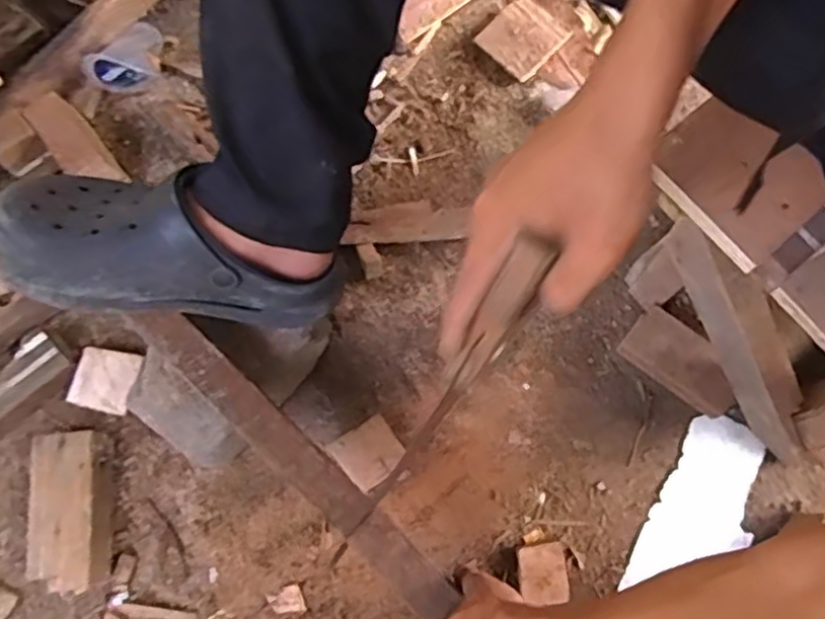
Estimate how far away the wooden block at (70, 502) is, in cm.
66.1
